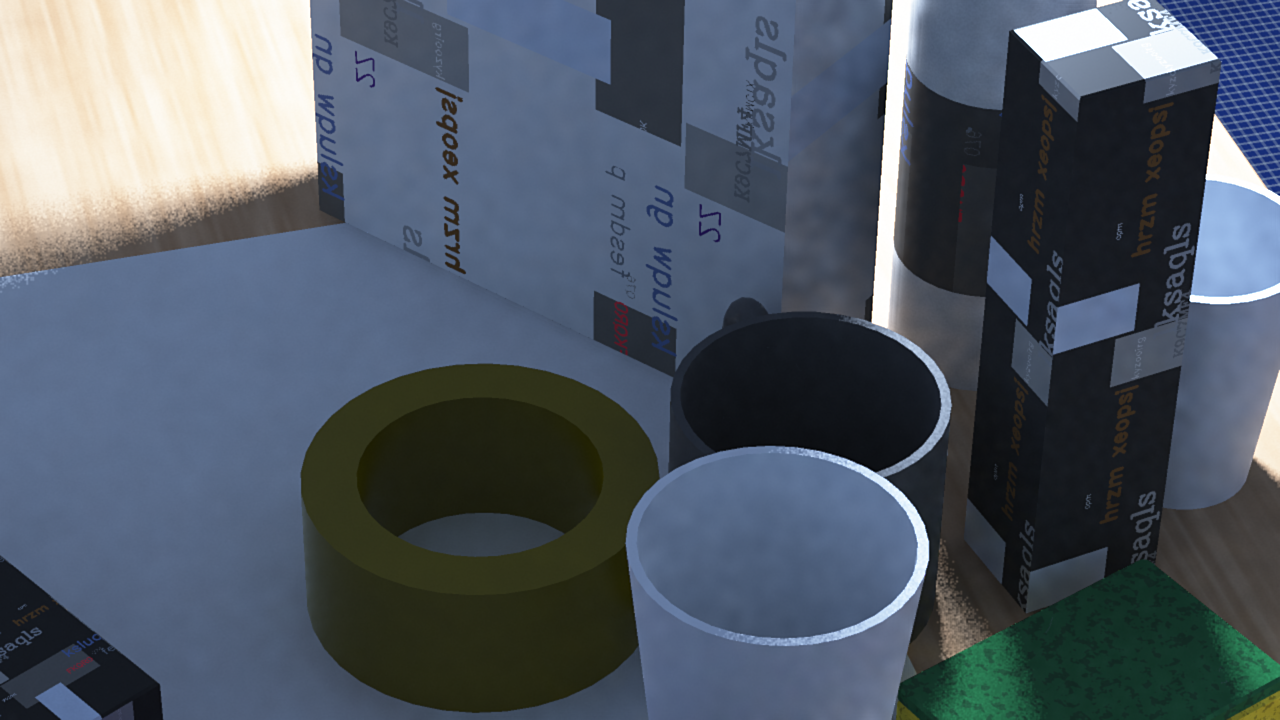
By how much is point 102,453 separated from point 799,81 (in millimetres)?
264

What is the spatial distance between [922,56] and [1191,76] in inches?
5.77

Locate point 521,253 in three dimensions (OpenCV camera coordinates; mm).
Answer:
(-41, -36, 1286)

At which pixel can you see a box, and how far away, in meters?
(1087,294), 1.108 meters

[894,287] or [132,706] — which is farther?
[894,287]

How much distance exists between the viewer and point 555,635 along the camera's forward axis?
3.707 feet

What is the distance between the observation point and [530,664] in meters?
1.13

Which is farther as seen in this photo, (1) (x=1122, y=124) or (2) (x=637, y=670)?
(2) (x=637, y=670)

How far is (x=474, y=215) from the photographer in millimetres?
1291

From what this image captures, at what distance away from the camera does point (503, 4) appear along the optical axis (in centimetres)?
122.8

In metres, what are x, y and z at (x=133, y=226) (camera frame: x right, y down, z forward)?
(-0.180, -0.047, 1.336)

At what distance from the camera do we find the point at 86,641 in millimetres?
1041

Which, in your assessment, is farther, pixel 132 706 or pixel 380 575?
pixel 380 575

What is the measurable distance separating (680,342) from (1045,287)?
0.18 meters

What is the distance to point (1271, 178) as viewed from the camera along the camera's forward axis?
9.246 feet

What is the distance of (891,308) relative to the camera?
1279mm

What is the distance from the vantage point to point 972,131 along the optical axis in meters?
1.21

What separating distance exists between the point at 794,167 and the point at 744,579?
16.3 centimetres
